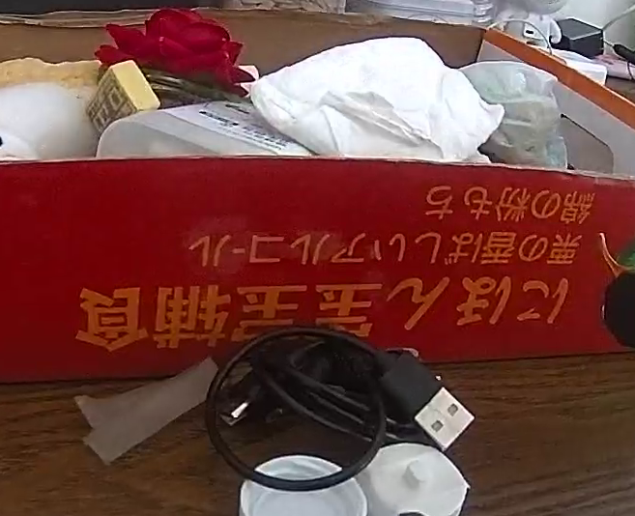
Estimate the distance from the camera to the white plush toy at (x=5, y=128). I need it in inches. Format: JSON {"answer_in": 9.1}
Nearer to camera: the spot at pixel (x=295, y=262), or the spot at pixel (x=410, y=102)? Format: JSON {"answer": "spot at pixel (x=295, y=262)"}
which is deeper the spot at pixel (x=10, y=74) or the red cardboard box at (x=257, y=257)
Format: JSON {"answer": "spot at pixel (x=10, y=74)"}
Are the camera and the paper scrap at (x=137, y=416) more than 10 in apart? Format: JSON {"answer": false}
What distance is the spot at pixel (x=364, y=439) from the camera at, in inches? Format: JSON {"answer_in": 7.1}
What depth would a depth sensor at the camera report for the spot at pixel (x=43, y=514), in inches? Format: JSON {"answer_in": 6.2}
